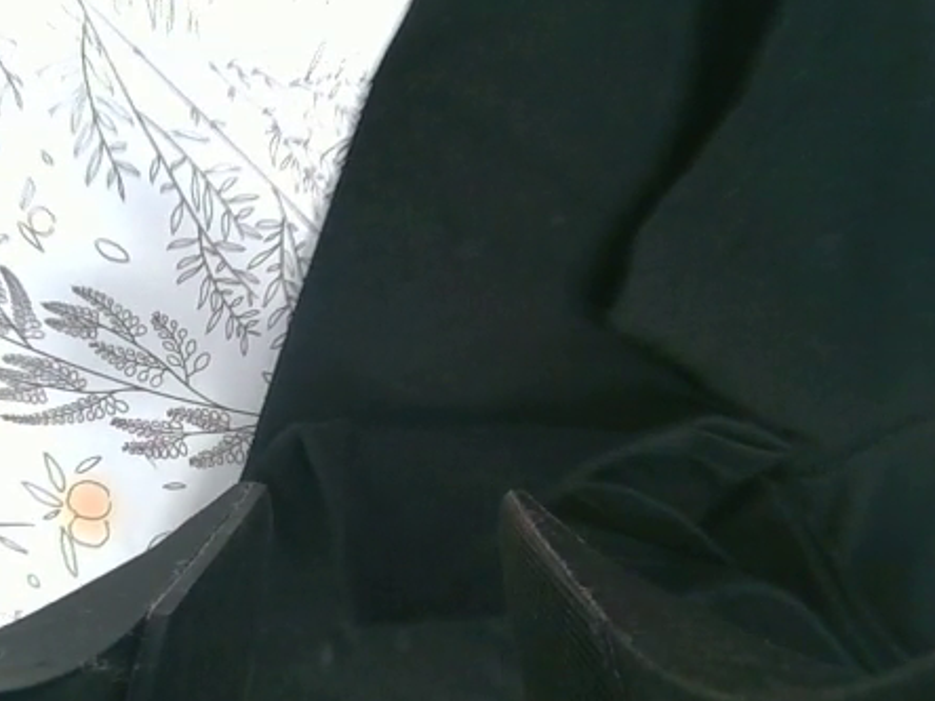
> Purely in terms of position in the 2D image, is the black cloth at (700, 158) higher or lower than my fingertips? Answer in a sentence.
In the 2D image, the black cloth at (700, 158) appears higher than the fingertips.
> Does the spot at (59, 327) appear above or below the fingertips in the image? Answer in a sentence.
The spot at (59, 327) appears above the fingertips in the image.
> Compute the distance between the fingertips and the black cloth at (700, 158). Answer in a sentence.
The black cloth at (700, 158) sits 0.115 m from the gripper's fingertips.
